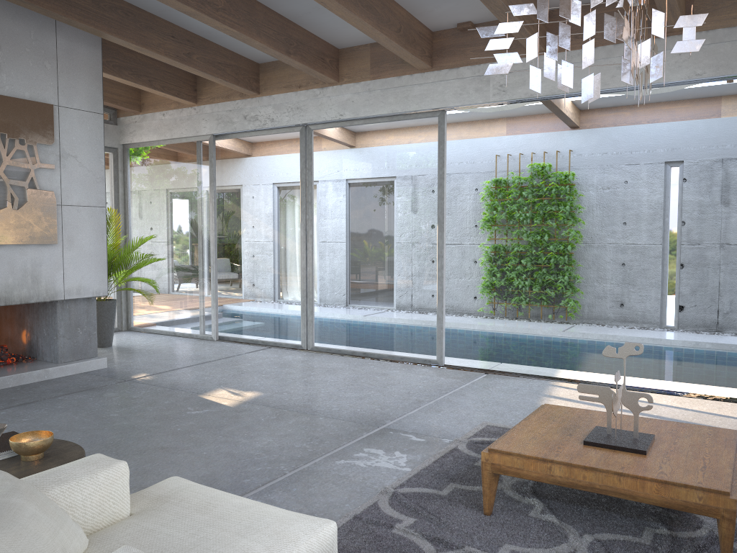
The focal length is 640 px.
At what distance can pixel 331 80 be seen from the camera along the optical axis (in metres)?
7.14

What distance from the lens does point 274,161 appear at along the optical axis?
26.2 ft

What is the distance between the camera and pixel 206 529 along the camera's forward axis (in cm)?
239

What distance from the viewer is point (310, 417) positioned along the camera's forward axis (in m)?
4.97

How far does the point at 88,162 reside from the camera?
6.56m

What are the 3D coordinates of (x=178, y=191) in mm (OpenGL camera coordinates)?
(-2611, 1164, -8789)

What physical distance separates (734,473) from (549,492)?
94cm

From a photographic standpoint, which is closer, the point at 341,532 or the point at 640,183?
the point at 341,532

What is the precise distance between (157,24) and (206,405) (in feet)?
12.8

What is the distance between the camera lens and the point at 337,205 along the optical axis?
7523 millimetres

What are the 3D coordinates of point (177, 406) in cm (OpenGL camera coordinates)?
(-158, -108, -529)

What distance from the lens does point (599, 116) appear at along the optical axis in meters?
9.95

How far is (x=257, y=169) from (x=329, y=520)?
6.19 m

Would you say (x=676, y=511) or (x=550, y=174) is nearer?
(x=676, y=511)

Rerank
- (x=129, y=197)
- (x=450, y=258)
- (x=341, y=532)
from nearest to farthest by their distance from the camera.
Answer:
(x=341, y=532) < (x=129, y=197) < (x=450, y=258)

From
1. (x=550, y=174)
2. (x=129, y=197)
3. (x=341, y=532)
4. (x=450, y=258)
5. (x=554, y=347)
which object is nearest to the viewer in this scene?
(x=341, y=532)

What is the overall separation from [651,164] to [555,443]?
7.48 m

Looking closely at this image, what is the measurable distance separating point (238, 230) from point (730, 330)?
703 cm

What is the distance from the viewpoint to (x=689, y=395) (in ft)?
18.4

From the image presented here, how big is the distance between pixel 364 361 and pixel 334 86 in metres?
3.14

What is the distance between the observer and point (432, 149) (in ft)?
22.5

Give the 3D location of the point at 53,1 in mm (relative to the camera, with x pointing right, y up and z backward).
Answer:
(-2736, 2386, -5546)

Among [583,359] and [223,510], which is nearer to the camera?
[223,510]
